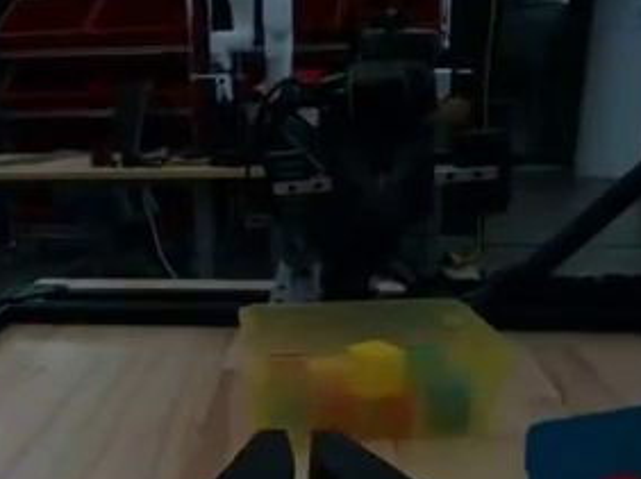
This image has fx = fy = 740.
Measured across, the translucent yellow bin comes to 7.2 inches.
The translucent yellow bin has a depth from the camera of 20.2 inches.
